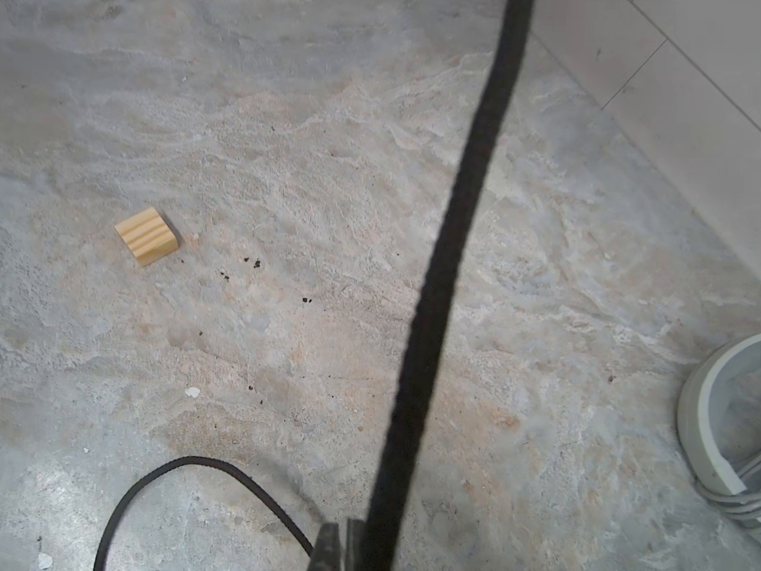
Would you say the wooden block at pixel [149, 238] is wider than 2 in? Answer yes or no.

No

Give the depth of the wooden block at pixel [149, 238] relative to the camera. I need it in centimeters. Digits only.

26.1

